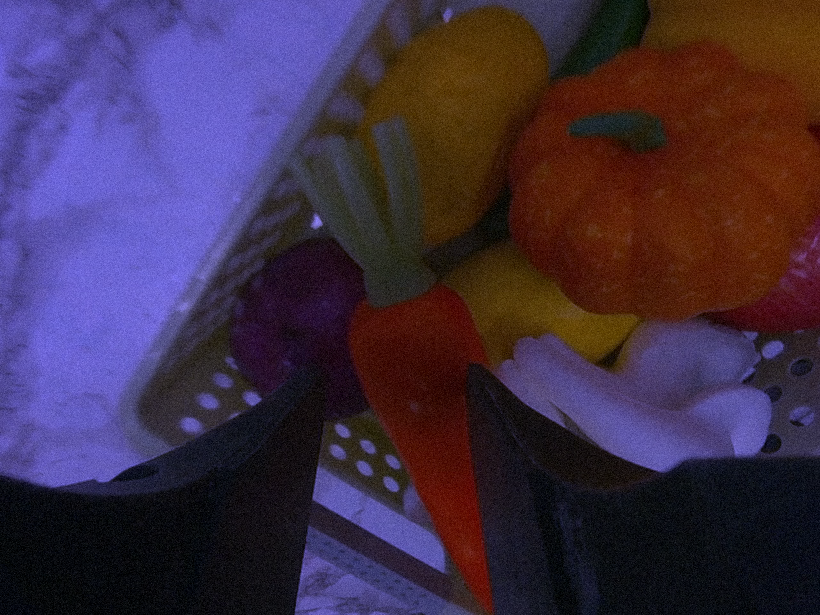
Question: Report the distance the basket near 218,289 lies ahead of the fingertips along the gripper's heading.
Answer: Approximately 3.4 cm.

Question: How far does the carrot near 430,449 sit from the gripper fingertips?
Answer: Close to 2.6 cm.

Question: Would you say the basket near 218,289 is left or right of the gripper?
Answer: Left, judging by the image.

